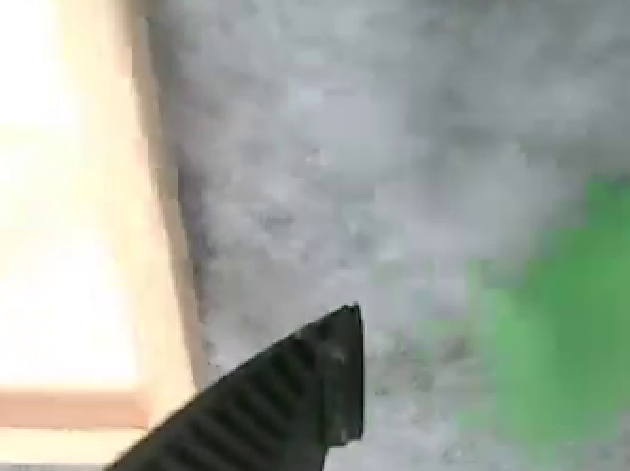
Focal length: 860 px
- Camera-to-spot at pixel x=324, y=284 range? Answer in centimetres. Format: JSON
- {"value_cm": 14.9}
- I need the actual distance from the spot at pixel x=256, y=31 to the spot at pixel x=502, y=411, not the on-screen one. Answer in centimetres. Format: JSON
- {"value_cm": 8.5}
- Can you tell how far the spot at pixel x=589, y=456 is from the camera? Answer in centimetres. Format: JSON
- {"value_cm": 16.5}
- distance camera the spot at pixel x=69, y=284
Answer in centimetres. Format: JSON
- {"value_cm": 15.3}
- What depth does the camera see the spot at pixel x=214, y=116 at? Answer in centimetres. Format: JSON
- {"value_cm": 13.3}
- between the spot at pixel x=256, y=31 and the spot at pixel x=135, y=307 which is further from camera
Format: JSON
- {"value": "spot at pixel x=135, y=307"}
